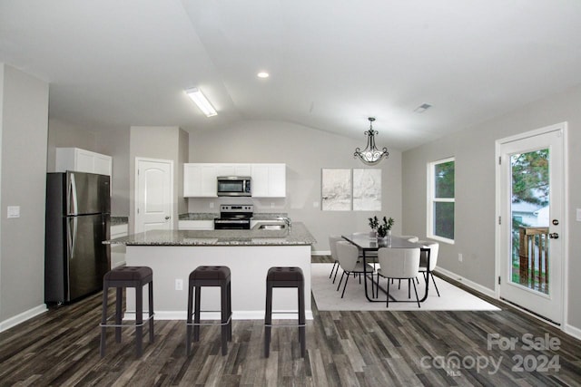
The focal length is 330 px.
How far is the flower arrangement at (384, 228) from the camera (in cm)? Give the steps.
Opposite edges: (384, 216), (384, 237)
Actual size: about 29.0 cm
Size in pixels = 237 - 216 = 21 px
Distance from the camera = focal length * actual size / size in pixels = 330 * 29.0 / 21 = 455.7 cm
